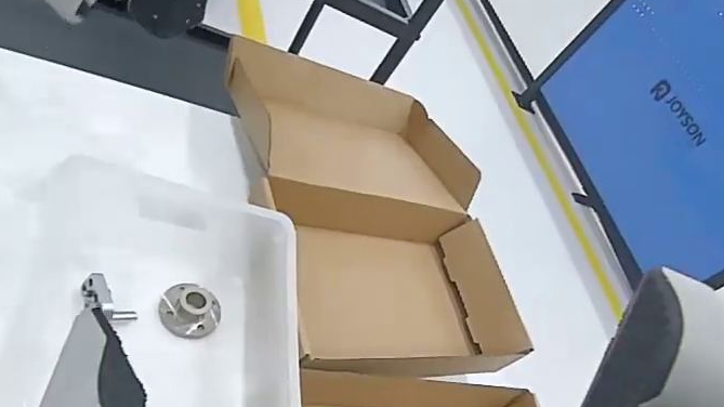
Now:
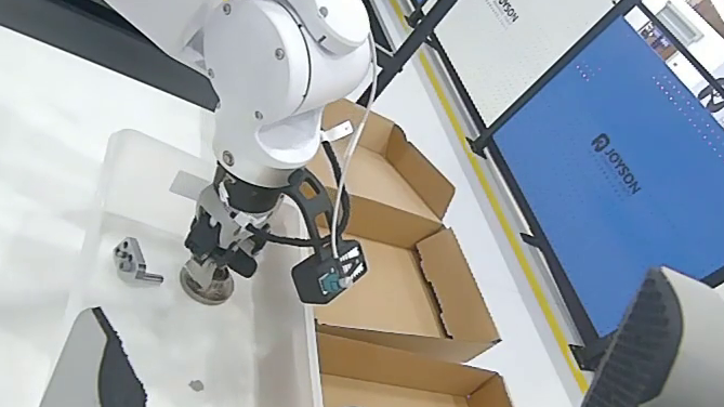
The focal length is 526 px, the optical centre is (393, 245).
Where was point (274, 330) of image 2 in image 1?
[261, 368]
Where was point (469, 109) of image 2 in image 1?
[514, 59]
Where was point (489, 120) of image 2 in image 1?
[537, 71]
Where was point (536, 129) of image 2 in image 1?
[589, 78]
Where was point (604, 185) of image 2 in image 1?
[663, 136]
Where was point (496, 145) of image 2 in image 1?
[544, 98]
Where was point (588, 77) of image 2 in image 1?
[643, 17]
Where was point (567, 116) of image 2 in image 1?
[621, 62]
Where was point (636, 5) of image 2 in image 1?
out of view
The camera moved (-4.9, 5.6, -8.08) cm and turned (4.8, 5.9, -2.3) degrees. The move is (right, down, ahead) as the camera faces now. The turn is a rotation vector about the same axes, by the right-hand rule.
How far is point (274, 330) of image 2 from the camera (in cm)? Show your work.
In image 1: (261, 368)
Lens distortion: small
Without the rotation = (261, 368) rotated by (-4.8, -5.9, 2.3) degrees = (192, 414)
Parallax in y = 414 − 330 = 84 px
Pixels from centre = 414 − 245 = 169 px
Depth = (focal length × move down − pixels from centre × move ahead) / parallax = (526 × 5.6 − 169 × (-8.08)) / 84 = (2945.6 − (-1365.52)) / 84 = 4311.12 / 84 = 51.3 cm
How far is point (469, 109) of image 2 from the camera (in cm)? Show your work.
In image 1: (514, 59)
Lens distortion: small
Without the rotation = (514, 59) rotated by (-4.8, -5.9, 2.3) degrees = (462, 114)
Parallax in x = 462 − 469 = -7 px, too small to triangulate
Depth ≈ 397.6 cm
